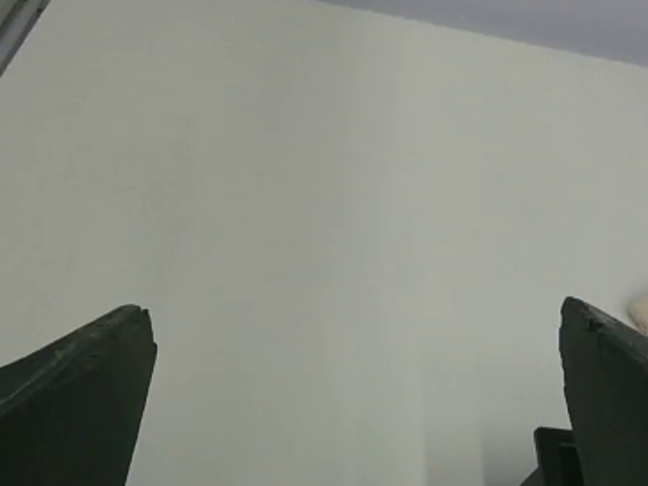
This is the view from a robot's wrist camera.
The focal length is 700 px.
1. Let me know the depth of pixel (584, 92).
about 67.7 centimeters
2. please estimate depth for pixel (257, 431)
about 40.1 centimeters
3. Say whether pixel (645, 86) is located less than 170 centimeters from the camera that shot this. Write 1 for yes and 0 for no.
1
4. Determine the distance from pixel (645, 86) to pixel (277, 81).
about 38.4 centimeters
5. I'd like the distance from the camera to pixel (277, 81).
about 61.0 centimeters
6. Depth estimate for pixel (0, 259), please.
about 44.9 centimeters
